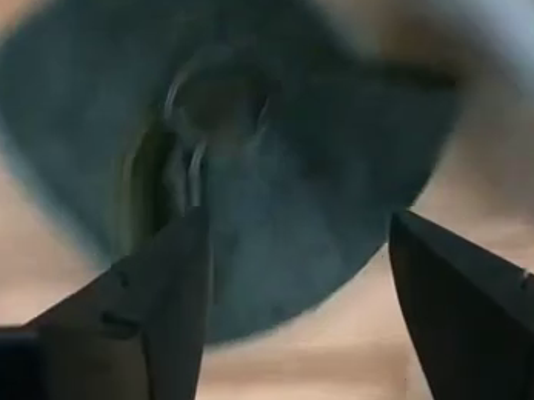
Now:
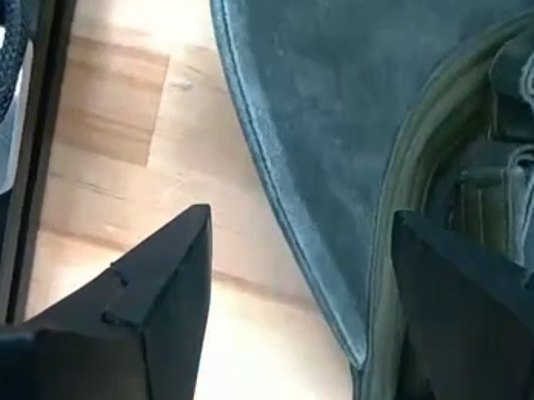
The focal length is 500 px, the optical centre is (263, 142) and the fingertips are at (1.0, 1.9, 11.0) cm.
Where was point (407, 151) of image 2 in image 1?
[120, 170]
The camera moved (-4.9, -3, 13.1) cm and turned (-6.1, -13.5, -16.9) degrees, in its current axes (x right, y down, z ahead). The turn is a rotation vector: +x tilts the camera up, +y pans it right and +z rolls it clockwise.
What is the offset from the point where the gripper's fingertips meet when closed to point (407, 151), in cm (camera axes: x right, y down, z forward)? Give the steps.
Match in image 1: (120, 170)
Lens distortion: small
Without the rotation = (120, 170) rotated by (6.1, 13.5, 16.9) degrees = (246, 93)
Shift in x = 246 - 407 = -161 px
Pixels from centre = 246 - 263 = -17 px
Depth = (focal length * move right - pixels from centre * move ahead) / shift = (500 * (-4.9) - (-17) * 13.1) / (-161) = (-2450 - (-222.7)) / (-161) = -2227.3 / (-161) = 13.8 cm
Right of the camera = (x - centre x) * depth / focal length = (407 - 263) * 13.8 / 500 = 4.0 cm
Down from the camera = (y - centre y) * depth / focal length = (151 - 142) * 13.8 / 500 = 0.2 cm
From the fingertips = (right, down, depth) - fingertips = (4.0, 0.2, 13.8) - (1.0, 1.9, 11.0) = (3.0, -1.7, 2.8) cm
Is that point where the fingertips would close? no
